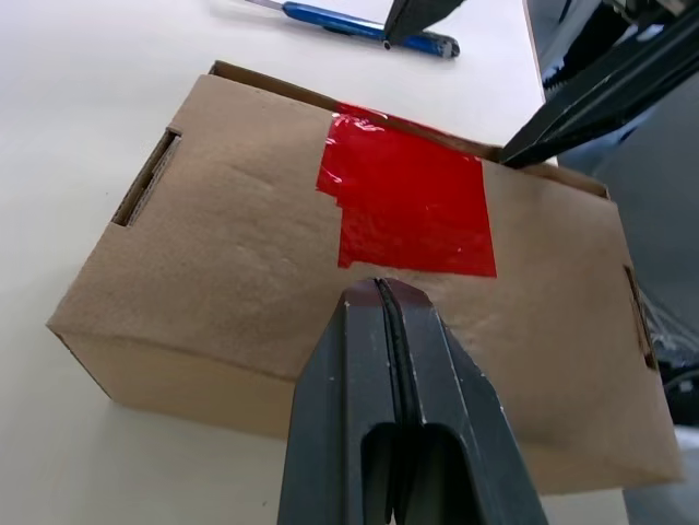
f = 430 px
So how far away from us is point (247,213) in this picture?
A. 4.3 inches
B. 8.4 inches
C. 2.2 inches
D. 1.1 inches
A
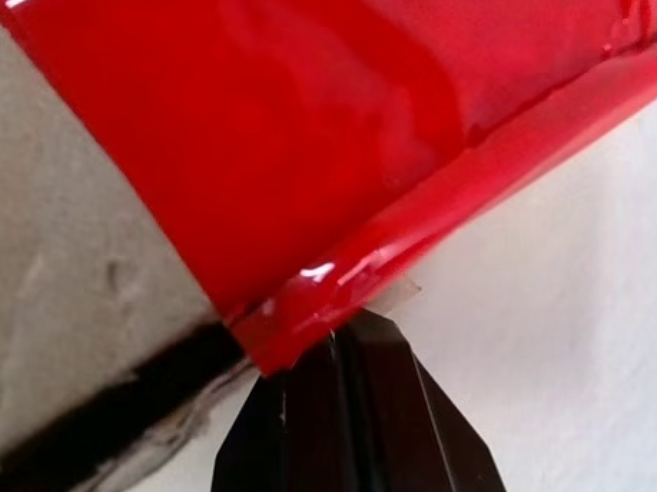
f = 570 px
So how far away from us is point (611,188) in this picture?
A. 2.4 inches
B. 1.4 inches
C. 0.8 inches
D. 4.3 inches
D
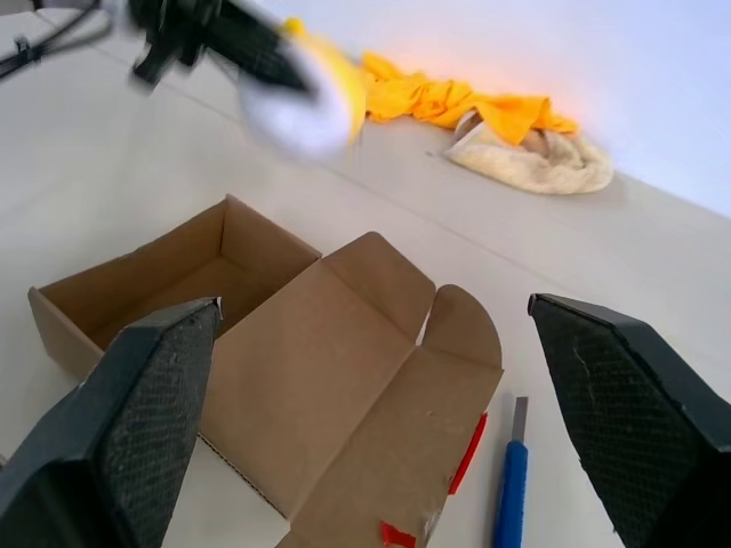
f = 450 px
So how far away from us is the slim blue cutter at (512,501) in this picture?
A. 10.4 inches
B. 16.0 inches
A
